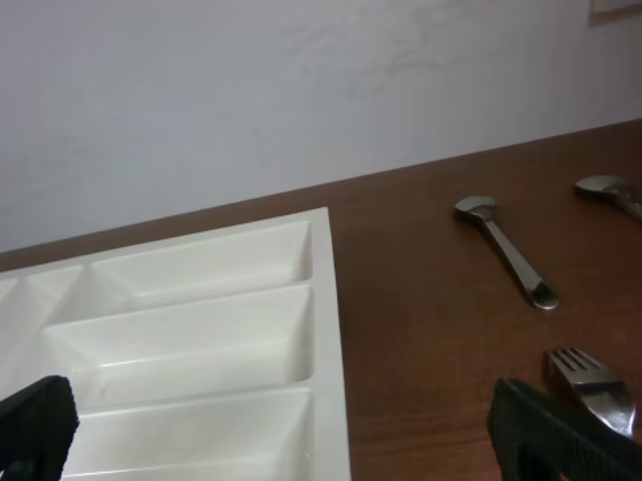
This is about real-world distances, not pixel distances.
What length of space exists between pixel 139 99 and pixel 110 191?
0.488 feet

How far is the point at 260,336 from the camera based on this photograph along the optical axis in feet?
1.161

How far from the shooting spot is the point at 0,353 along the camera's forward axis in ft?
1.283

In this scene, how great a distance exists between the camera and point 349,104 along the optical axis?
1.877ft

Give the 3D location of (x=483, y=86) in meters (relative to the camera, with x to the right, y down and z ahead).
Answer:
(0.203, -0.195, 0.567)

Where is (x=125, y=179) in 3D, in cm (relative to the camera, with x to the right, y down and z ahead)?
(-28.6, -8.9, 60.6)

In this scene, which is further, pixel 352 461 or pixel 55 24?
pixel 55 24

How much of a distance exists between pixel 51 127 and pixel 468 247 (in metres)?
0.555

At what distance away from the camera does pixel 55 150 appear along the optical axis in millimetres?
579

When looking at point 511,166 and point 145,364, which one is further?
point 511,166

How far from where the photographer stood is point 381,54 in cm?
54.4

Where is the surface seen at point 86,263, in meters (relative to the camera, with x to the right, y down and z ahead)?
(-0.252, 0.025, 0.442)

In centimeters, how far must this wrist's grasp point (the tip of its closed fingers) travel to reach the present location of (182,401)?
18.9

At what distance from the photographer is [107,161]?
1.940ft

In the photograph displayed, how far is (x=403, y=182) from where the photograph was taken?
57.1cm

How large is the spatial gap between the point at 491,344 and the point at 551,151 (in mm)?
346

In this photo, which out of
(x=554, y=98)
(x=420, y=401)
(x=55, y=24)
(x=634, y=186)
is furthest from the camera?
(x=554, y=98)

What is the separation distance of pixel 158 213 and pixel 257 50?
0.906ft

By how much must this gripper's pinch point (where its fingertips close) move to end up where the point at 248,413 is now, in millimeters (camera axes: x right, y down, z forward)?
(-34, 69, 161)

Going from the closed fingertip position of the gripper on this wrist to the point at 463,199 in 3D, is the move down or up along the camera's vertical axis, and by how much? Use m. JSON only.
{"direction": "up", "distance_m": 0.080}

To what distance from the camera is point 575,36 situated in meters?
0.545

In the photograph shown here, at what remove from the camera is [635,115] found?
1.956 feet

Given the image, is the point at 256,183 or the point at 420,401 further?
the point at 256,183

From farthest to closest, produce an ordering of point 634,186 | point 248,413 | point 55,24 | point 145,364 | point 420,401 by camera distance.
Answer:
point 55,24 → point 634,186 → point 145,364 → point 420,401 → point 248,413

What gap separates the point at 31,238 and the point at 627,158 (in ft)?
2.659

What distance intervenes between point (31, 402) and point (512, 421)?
9.2 cm

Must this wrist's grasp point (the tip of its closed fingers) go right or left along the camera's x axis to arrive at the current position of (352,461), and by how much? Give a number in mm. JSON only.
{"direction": "right", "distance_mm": 28}
